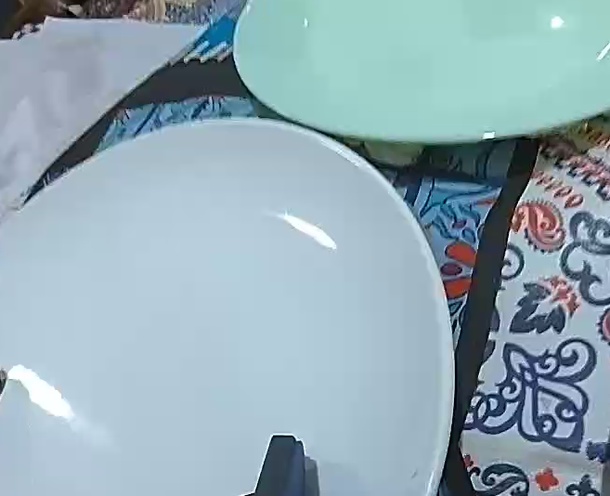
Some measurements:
From the lens, the spot at pixel (473,444) is about 12.0 centimetres away.
From the lens, the spot at pixel (380,41) is about 21.4 centimetres away.
From the lens, the spot at pixel (426,167) is about 17.1 centimetres away.
From the lens, the spot at pixel (480,444) is about 11.9 centimetres away.
From the lens, the spot at pixel (512,37) is about 19.1 centimetres away.
From the lens, the spot at pixel (608,221) is about 13.2 centimetres away.
The spot at pixel (1,359) lies at roughly 18.3 centimetres from the camera.
The distance of the spot at pixel (380,41) from the spot at pixel (473,444) is about 15.8 centimetres.
